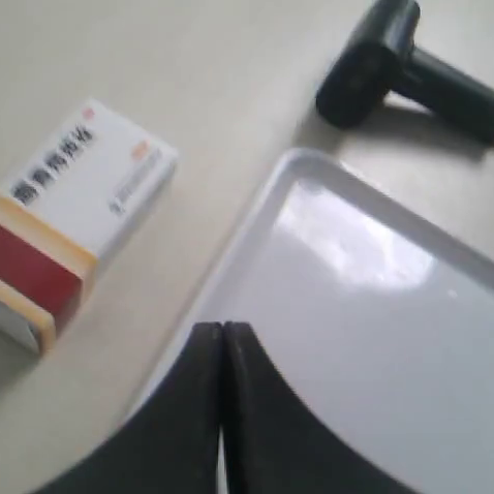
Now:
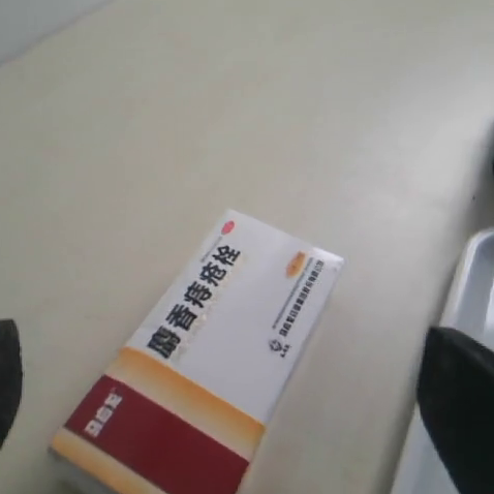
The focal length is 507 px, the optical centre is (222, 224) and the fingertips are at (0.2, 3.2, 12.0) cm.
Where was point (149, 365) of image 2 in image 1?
[10, 207]
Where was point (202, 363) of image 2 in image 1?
[56, 212]
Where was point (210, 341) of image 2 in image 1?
[61, 196]
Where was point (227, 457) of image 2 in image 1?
[66, 274]
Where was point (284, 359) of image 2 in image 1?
[120, 218]
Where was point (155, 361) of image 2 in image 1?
[15, 205]
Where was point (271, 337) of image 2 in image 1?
[111, 201]
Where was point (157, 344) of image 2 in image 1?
[18, 193]
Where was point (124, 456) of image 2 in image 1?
out of view
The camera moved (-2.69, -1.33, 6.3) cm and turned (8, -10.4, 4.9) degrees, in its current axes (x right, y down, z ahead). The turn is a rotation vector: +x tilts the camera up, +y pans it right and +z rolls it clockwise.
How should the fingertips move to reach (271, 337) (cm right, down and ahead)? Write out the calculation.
In image 1: (111, 201)
Lens distortion: small
With the camera's turn undone = (111, 201) rotated by (-8, 10.4, -4.9) degrees = (206, 277)
Parallax in x = 206 - 271 = -65 px
Pixels from centre = 206 - 222 = -16 px
Depth = (focal length * move right - pixels from centre * move ahead) / parallax = (507 * (-2.69) - (-16) * 6.3) / (-65) = (-1363.83 - (-100.8)) / (-65) = -1263.03 / (-65) = 19.4 cm
Right of the camera = (x - centre x) * depth / focal length = (271 - 222) * 19.4 / 507 = 1.9 cm
Down from the camera = (y - centre y) * depth / focal length = (337 - 224) * 19.4 / 507 = 4.3 cm
Offset = (right, down, depth) - fingertips = (1.9, 4.3, 19.4) - (0.2, 3.2, 12.0) = (1.7, 1.1, 7.4) cm
Between the fingers? no
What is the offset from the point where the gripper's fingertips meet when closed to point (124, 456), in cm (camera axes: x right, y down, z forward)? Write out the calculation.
In image 1: out of view, so can't triangulate
Depth ~ 15.7 cm
Right of the camera = (x - centre x) * depth / focal length = (124 - 222) * 15.7 / 507 = -3.0 cm
Down from the camera = (y - centre y) * depth / focal length = (456 - 224) * 15.7 / 507 = 7.2 cm
Offset = (right, down, depth) - fingertips = (-3.0, 7.2, 15.7) - (0.2, 3.2, 12.0) = (-3.2, 4.0, 3.7) cm
Between the fingers? no
